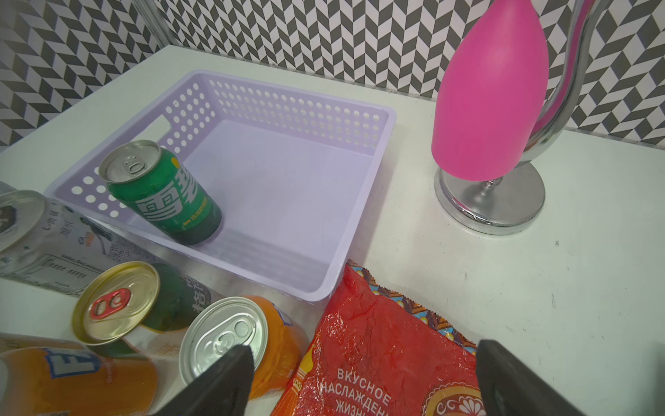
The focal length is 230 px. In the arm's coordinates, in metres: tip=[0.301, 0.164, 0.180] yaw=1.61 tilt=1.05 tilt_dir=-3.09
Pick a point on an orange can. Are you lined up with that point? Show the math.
Orange can: at (84, 373)
Going straight down, the gripper lands at: (354, 366)
Error right in the image ≈ -0.197 m
Error up in the image ≈ -0.007 m
Image right, in the arm's axes = (cos(yaw), sin(yaw)) = (cos(1.61), sin(1.61)) = (-0.039, 0.999)
Image up, in the arm's axes = (-sin(yaw), cos(yaw)) = (-0.999, -0.039)
Move = error right * image right + error up * image up = -0.197 * (-0.039, 0.999) + (-0.007) * (-0.999, -0.039) = (0.015, -0.197) m
Goal = tip + move = (0.301, 0.164) + (0.015, -0.197) = (0.316, -0.033) m
Length of the move = sqrt(0.015^2 + (-0.197)^2) = 0.198 m
Lined up (within 0.02 m)? 0.198 >= 0.02, so no
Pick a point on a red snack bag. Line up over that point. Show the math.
Red snack bag: at (379, 364)
Going straight down, the gripper lands at: (354, 366)
Error right in the image ≈ 0.022 m
Error up in the image ≈ 0.001 m
Image right, in the arm's axes = (cos(yaw), sin(yaw)) = (cos(1.61), sin(1.61)) = (-0.039, 0.999)
Image up, in the arm's axes = (-sin(yaw), cos(yaw)) = (-0.999, -0.039)
Move = error right * image right + error up * image up = 0.022 * (-0.039, 0.999) + 0.001 * (-0.999, -0.039) = (-0.002, 0.022) m
Goal = tip + move = (0.301, 0.164) + (-0.002, 0.022) = (0.299, 0.186) m
Length of the move = sqrt((-0.002)^2 + 0.022^2) = 0.022 m
Lined up to begin with (within 0.02 m)? 0.022 >= 0.02, so no
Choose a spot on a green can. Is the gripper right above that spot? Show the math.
Green can: at (144, 174)
Going straight down, the gripper lands at: (354, 366)
Error right in the image ≈ -0.198 m
Error up in the image ≈ 0.140 m
Image right, in the arm's axes = (cos(yaw), sin(yaw)) = (cos(1.61), sin(1.61)) = (-0.039, 0.999)
Image up, in the arm's axes = (-sin(yaw), cos(yaw)) = (-0.999, -0.039)
Move = error right * image right + error up * image up = -0.198 * (-0.039, 0.999) + 0.140 * (-0.999, -0.039) = (-0.132, -0.203) m
Goal = tip + move = (0.301, 0.164) + (-0.132, -0.203) = (0.169, -0.039) m
Length of the move = sqrt((-0.132)^2 + (-0.203)^2) = 0.242 m
Lined up (within 0.02 m)? 0.242 >= 0.02, so no
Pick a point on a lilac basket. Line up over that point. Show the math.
Lilac basket: at (282, 150)
Going straight down, the gripper lands at: (354, 366)
Error right in the image ≈ -0.113 m
Error up in the image ≈ 0.281 m
Image right, in the arm's axes = (cos(yaw), sin(yaw)) = (cos(1.61), sin(1.61)) = (-0.039, 0.999)
Image up, in the arm's axes = (-sin(yaw), cos(yaw)) = (-0.999, -0.039)
Move = error right * image right + error up * image up = -0.113 * (-0.039, 0.999) + 0.281 * (-0.999, -0.039) = (-0.276, -0.124) m
Goal = tip + move = (0.301, 0.164) + (-0.276, -0.124) = (0.025, 0.040) m
Length of the move = sqrt((-0.276)^2 + (-0.124)^2) = 0.303 m
Lined up to begin with (within 0.02 m)? 0.303 >= 0.02, so no
